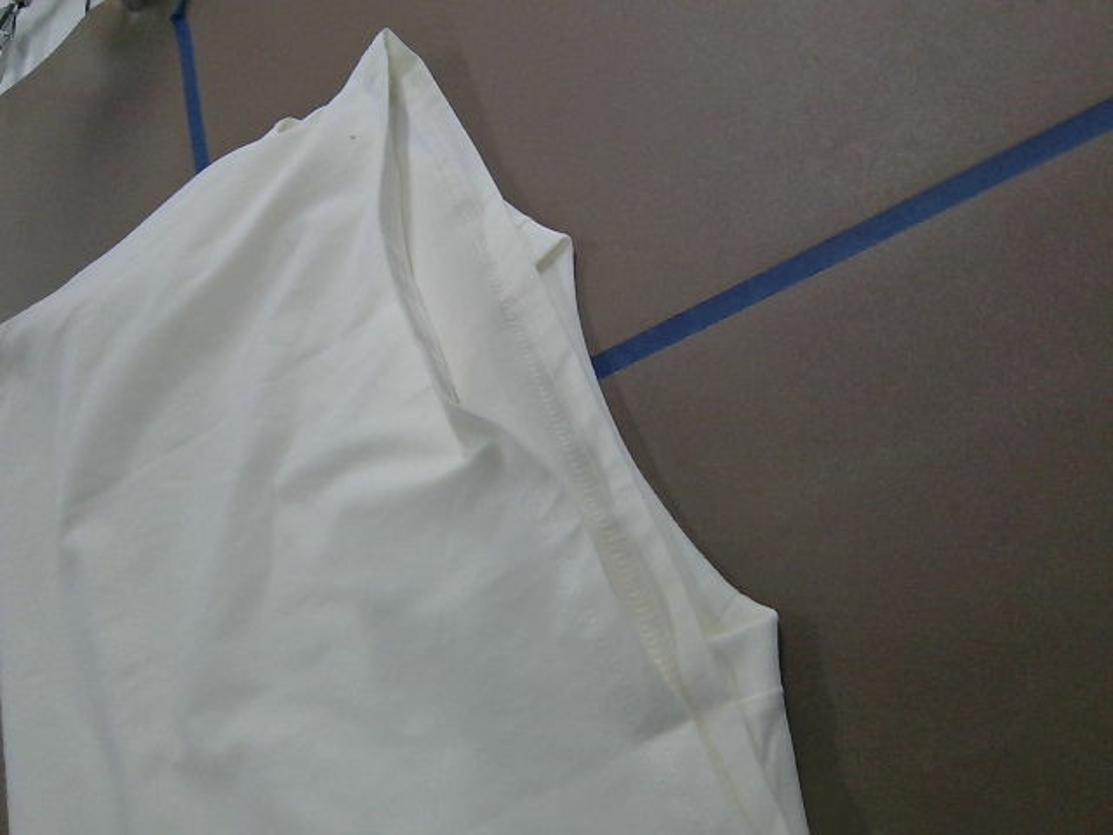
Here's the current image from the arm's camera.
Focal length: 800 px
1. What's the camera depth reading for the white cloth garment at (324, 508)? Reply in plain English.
Looks like 13.1 in.
